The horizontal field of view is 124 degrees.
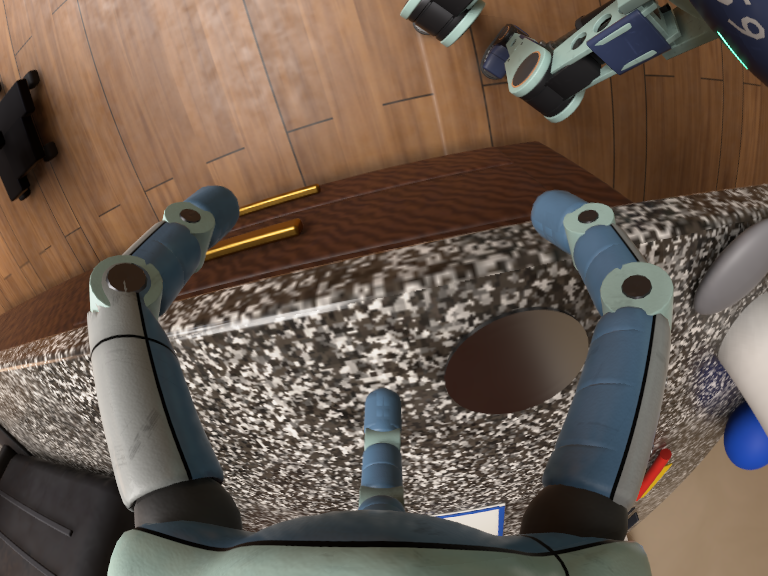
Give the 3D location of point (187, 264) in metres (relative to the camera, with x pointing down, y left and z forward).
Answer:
(-0.006, 0.051, 0.083)

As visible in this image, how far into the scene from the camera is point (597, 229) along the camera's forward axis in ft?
0.276

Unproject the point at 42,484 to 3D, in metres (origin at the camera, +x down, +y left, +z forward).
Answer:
(0.349, 0.606, 0.350)

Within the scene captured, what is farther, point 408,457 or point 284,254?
point 284,254

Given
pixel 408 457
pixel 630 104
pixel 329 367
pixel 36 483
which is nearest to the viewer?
pixel 329 367

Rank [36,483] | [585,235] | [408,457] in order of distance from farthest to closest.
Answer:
[36,483]
[408,457]
[585,235]

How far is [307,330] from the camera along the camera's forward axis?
201 mm

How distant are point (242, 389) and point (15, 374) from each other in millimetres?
357

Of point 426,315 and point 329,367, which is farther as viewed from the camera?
point 329,367

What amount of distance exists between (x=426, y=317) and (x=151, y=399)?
0.521ft

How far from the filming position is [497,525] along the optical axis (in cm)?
42.0

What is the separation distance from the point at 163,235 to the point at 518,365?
20.7 centimetres

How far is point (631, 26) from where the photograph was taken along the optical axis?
0.253m

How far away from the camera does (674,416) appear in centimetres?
28.0

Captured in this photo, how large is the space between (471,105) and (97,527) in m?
1.130

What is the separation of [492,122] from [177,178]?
91.1 cm

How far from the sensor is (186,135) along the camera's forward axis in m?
0.837

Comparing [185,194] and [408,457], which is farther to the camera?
[185,194]

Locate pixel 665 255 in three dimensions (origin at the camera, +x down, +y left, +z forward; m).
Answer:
(-0.020, -0.172, 0.169)

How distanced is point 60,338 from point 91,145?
0.977 m

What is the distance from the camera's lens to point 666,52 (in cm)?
25.9

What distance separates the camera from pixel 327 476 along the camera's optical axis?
313 mm

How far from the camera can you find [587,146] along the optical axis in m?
0.849
